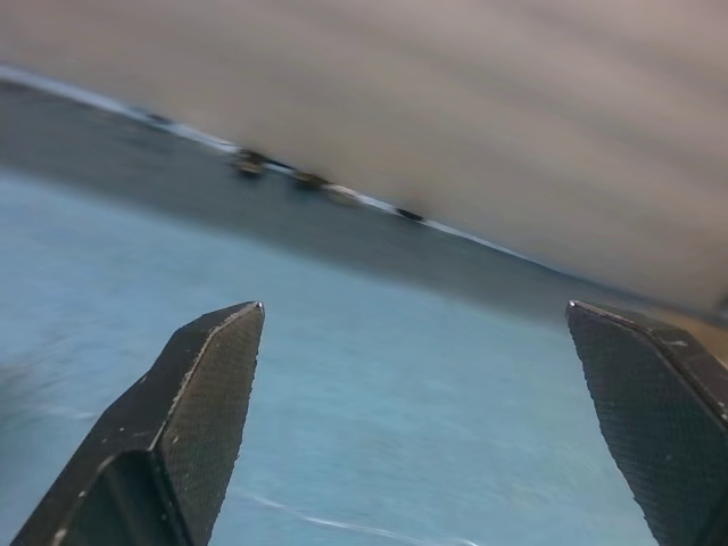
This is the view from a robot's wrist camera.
Who's closer to the camera, pixel 234,372 or pixel 168,403?
Answer:
Pixel 168,403.
Work out how far pixel 50,346 is from pixel 168,403. In centimetres, please. No need to be exact.
Answer:
21 centimetres.
I wonder if pixel 50,346 is further away from the camera than pixel 199,481. Return a boolean.
Answer:
True
quick q: pixel 243,347 under 6 centimetres from the cam? Return a boolean.
Answer:
False
Pixel 456,398 to pixel 234,372, how far (centimetres)? No need to be exact.
Answer:
24 centimetres.
